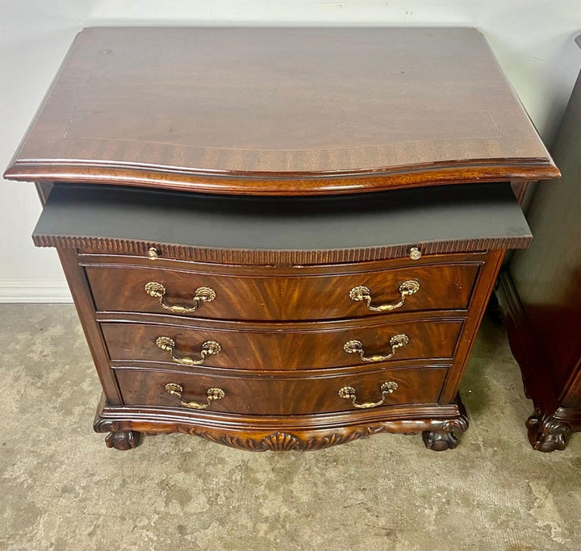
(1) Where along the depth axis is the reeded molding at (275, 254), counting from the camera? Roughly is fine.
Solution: The camera is 139 cm from the reeded molding at (275, 254).
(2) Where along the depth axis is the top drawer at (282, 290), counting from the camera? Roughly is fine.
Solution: The camera is 152 cm from the top drawer at (282, 290).
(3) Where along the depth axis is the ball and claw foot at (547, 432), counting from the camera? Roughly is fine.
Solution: The camera is 187 cm from the ball and claw foot at (547, 432).
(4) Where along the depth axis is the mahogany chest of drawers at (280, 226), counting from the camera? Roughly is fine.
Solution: The camera is 141 cm from the mahogany chest of drawers at (280, 226).
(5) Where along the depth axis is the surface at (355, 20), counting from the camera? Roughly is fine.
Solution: The camera is 173 cm from the surface at (355, 20).
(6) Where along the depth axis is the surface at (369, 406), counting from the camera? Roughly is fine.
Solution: The camera is 178 cm from the surface at (369, 406).
